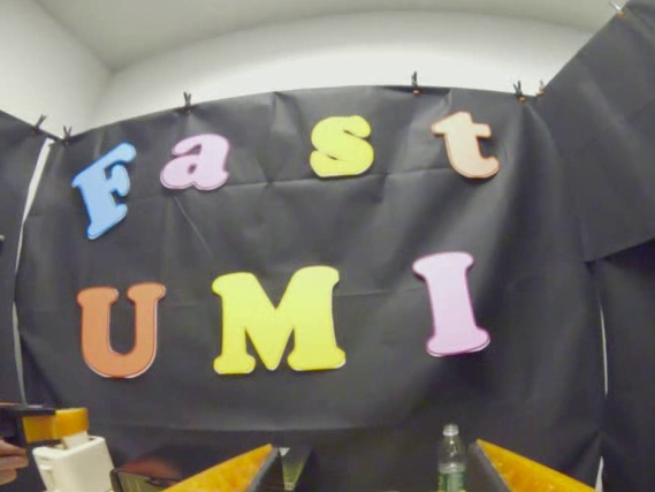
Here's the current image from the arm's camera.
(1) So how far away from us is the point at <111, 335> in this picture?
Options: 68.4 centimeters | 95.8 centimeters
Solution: 95.8 centimeters
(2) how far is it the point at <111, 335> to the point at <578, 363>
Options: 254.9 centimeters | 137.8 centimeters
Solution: 137.8 centimeters
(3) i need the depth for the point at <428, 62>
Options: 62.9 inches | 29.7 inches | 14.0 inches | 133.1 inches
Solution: 62.9 inches
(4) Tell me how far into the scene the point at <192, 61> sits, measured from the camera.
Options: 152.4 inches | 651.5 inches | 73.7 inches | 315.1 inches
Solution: 73.7 inches
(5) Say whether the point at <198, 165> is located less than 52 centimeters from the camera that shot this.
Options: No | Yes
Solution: No
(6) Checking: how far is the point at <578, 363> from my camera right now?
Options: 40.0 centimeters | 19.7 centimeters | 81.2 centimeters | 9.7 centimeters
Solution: 81.2 centimeters
